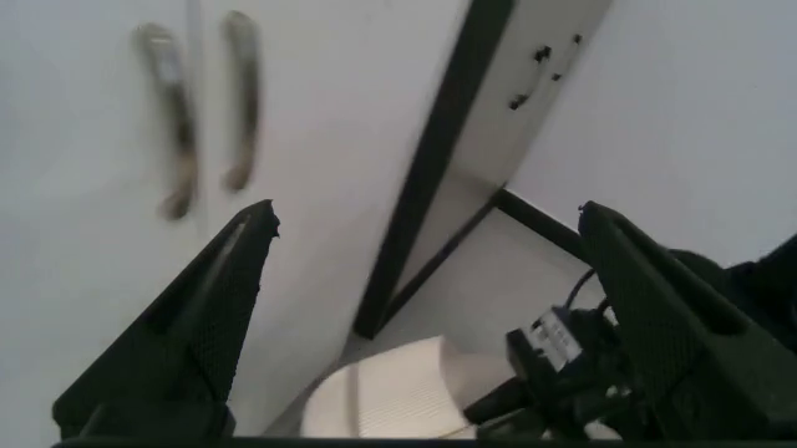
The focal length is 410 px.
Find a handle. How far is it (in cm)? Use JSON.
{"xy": [158, 42], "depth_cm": 20.3}
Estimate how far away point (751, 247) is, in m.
1.092
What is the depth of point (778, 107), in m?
0.926
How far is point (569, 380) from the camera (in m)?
0.238
